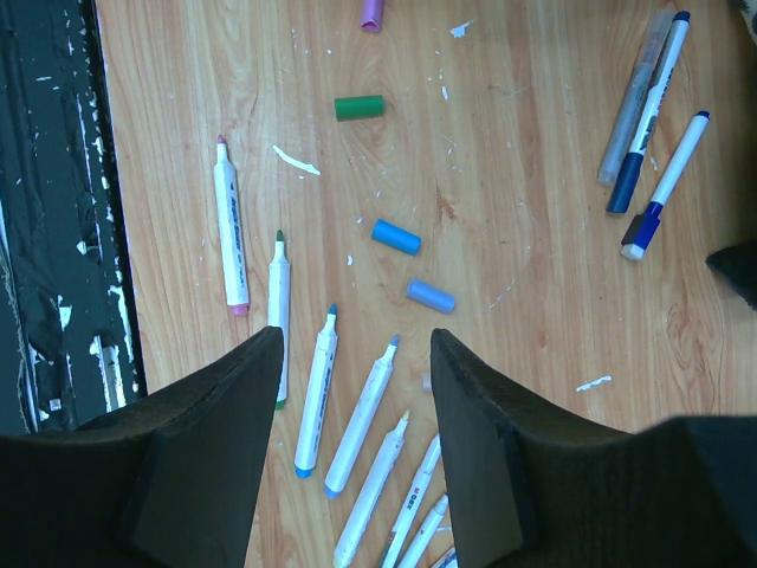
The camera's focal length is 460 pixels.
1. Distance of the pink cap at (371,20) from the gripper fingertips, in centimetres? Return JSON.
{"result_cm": 22.5}
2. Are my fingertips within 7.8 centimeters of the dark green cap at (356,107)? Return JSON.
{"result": false}
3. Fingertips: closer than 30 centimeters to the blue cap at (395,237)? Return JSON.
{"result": true}
